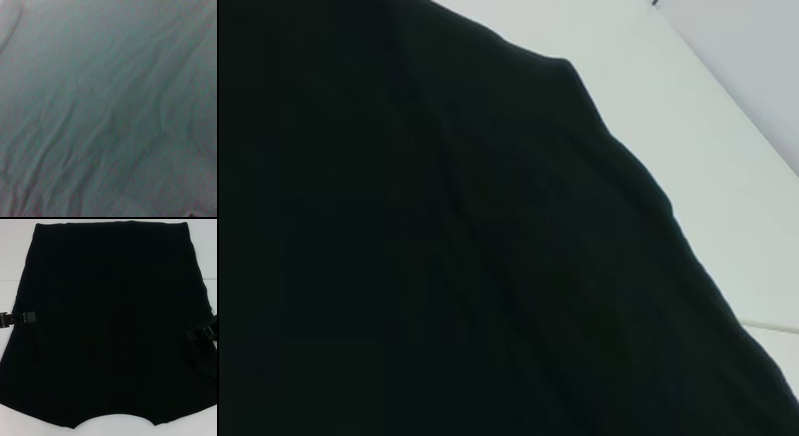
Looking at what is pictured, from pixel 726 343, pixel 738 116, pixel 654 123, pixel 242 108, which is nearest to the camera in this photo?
pixel 242 108

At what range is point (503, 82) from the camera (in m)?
0.72

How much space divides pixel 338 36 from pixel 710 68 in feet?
2.30

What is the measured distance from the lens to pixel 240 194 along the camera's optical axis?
0.44 m

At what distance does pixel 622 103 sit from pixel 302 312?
0.53 m

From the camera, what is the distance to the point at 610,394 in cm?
49.7

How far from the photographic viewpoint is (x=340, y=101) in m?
0.55

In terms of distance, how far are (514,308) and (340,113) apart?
0.14m

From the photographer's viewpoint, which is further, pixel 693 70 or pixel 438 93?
pixel 693 70

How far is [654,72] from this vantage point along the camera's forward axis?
3.361ft

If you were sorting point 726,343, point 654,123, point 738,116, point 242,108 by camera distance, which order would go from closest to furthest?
1. point 242,108
2. point 726,343
3. point 654,123
4. point 738,116

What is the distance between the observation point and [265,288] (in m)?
0.40

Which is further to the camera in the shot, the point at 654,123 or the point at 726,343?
the point at 654,123

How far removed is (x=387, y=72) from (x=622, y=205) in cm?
18.8

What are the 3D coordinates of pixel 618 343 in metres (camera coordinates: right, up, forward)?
(0.060, -0.069, 0.541)

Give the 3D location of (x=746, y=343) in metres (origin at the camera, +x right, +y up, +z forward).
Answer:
(0.156, -0.083, 0.642)

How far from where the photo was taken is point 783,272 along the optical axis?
2.689ft

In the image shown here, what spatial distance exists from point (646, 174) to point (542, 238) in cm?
19.0

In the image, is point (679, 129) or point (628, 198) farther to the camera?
point (679, 129)

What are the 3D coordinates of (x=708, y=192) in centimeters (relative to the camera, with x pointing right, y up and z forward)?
(17.5, 2.2, 85.3)

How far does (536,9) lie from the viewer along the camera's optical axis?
0.92 m

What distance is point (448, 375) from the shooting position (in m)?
0.43

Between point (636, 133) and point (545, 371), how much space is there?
404mm
